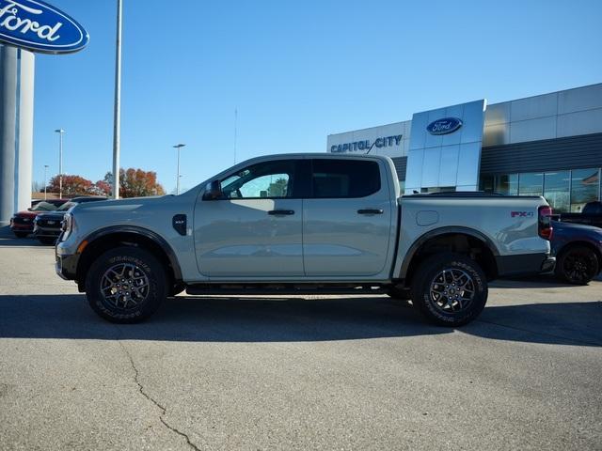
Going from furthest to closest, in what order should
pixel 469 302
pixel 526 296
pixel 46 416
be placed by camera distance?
1. pixel 526 296
2. pixel 469 302
3. pixel 46 416

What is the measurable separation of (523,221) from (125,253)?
4.69 meters

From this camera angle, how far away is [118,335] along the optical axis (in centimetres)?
542

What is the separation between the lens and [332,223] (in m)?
5.99

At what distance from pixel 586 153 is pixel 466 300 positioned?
18.8 meters

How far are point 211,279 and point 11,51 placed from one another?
2456cm

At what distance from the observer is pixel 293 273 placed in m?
6.02

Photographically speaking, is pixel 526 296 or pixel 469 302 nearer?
pixel 469 302

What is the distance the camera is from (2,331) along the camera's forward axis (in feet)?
18.0

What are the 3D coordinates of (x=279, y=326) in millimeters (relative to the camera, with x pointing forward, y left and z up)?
(6008, 248, -1186)

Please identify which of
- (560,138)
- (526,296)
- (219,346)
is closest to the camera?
(219,346)

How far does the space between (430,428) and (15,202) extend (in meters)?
27.6

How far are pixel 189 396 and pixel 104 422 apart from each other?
64 cm

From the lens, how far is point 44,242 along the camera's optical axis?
59.3ft

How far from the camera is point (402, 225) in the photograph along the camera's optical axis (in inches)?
237

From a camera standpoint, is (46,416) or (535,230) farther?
(535,230)

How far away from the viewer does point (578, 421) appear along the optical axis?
135 inches

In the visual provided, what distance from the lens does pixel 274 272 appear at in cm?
601

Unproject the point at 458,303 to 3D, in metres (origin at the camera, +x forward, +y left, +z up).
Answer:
(6.03, -1.86, -0.91)

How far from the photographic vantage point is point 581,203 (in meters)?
21.8

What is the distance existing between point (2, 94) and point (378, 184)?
24.9 metres

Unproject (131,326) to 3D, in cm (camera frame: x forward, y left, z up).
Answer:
(584, 194, -115)

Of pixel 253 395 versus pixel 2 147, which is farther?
pixel 2 147
